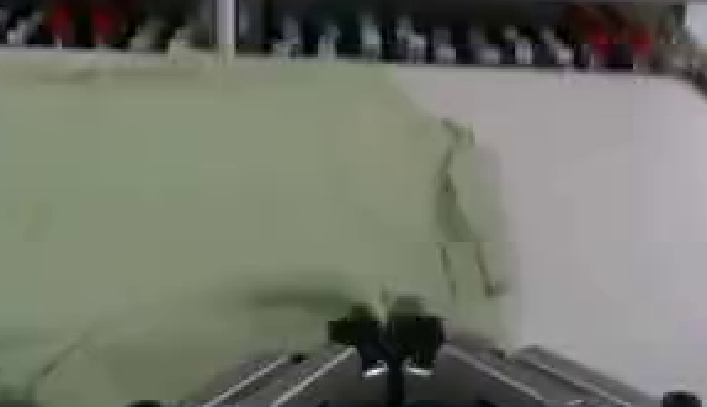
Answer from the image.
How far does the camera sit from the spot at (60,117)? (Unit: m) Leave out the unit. 0.599
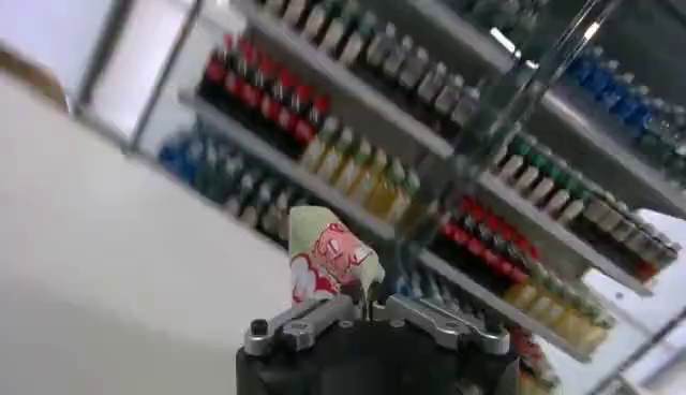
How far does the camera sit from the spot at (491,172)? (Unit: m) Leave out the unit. 1.308
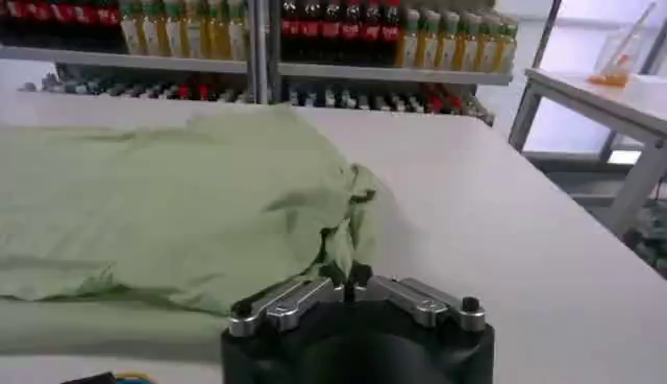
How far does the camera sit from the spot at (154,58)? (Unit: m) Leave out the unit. 1.206
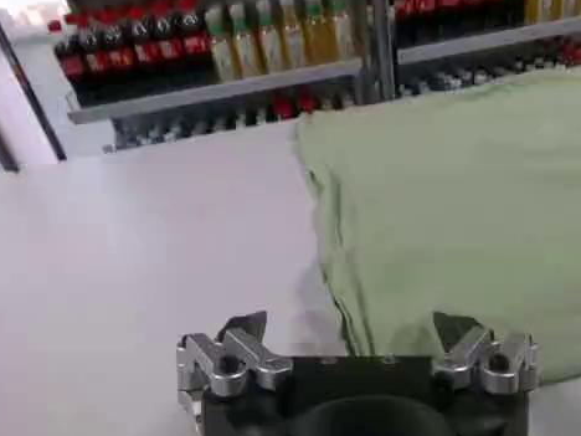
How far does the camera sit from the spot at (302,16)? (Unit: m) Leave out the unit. 1.214
